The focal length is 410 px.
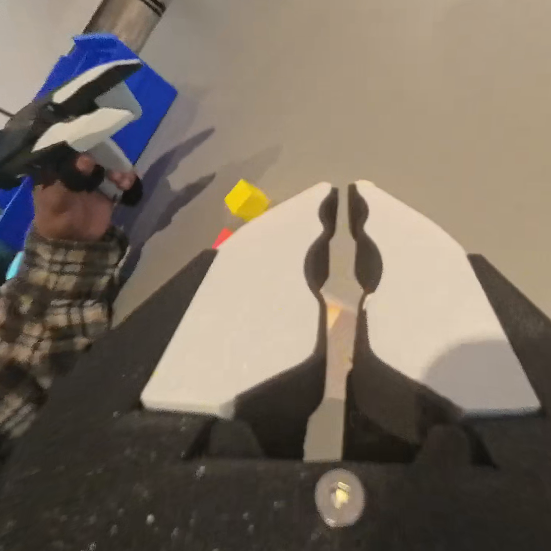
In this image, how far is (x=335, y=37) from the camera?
14.85 inches

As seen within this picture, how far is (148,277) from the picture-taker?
47.1cm

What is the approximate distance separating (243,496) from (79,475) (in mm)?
24

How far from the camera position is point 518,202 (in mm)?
216

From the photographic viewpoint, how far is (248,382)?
0.071m

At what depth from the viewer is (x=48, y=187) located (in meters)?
0.405

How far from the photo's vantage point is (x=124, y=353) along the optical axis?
0.078m

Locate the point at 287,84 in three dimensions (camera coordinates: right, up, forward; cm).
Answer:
(1.5, 20.5, 40.8)

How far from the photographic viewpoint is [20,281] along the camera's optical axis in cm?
46.3

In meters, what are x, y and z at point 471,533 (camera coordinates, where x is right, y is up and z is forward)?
(0.023, -0.029, 0.048)

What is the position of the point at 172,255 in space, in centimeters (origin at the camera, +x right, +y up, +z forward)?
(-10.2, 2.7, 45.4)

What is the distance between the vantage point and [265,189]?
1.250 feet

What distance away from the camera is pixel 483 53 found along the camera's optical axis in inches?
10.06
